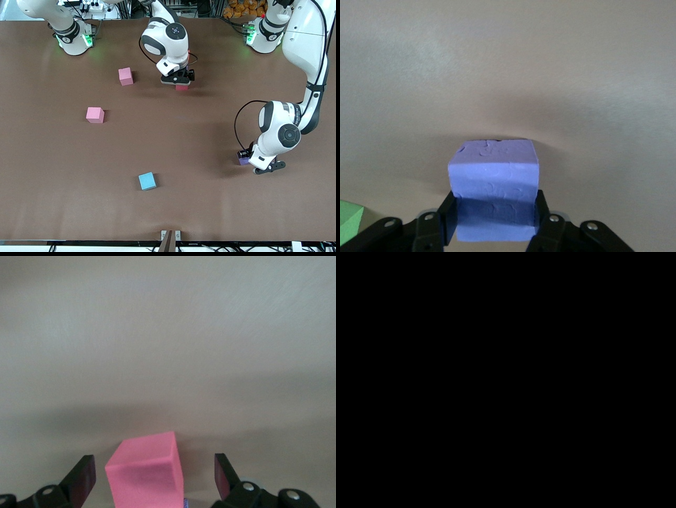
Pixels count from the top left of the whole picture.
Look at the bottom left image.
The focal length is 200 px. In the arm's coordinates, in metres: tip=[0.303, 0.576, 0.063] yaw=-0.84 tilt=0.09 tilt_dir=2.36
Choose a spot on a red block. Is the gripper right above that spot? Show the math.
Red block: pixel (147, 474)
Where the gripper would land: (157, 450)
Error right in the image ~ -0.007 m
Error up in the image ~ -0.015 m
Image right, in the arm's axes = (cos(yaw), sin(yaw)) = (cos(-0.84), sin(-0.84)) = (0.667, -0.745)
Image up, in the arm's axes = (-sin(yaw), cos(yaw)) = (0.745, 0.667)
Move = error right * image right + error up * image up = -0.007 * (0.667, -0.745) + (-0.015) * (0.745, 0.667) = (-0.016, -0.005) m
Goal = tip + move = (0.303, 0.576) + (-0.016, -0.005) = (0.287, 0.571) m
Distance to move = sqrt((-0.016)**2 + (-0.005)**2) = 0.017 m
Lined up (within 0.02 m)? 0.017 < 0.02, so yes
